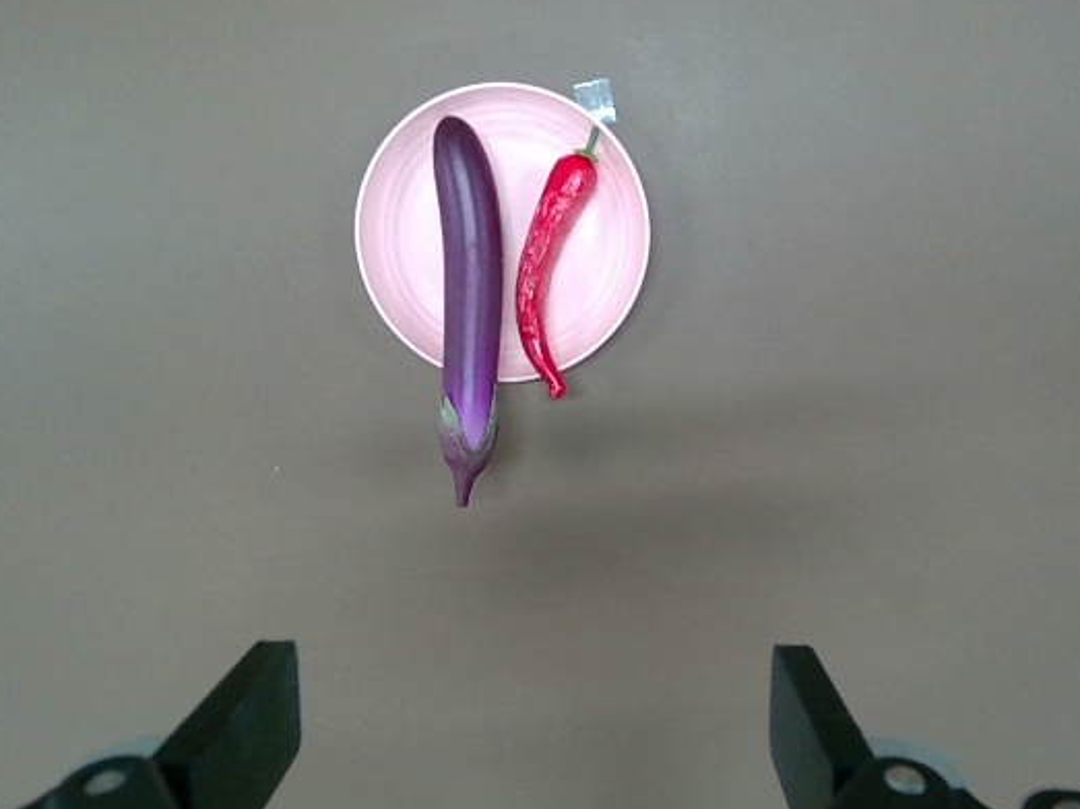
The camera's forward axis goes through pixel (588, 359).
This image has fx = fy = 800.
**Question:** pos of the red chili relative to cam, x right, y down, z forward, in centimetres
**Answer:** [-1.2, -11.3, 51.8]

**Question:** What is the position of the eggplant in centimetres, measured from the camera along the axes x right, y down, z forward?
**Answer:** [-7.8, -11.1, 50.6]

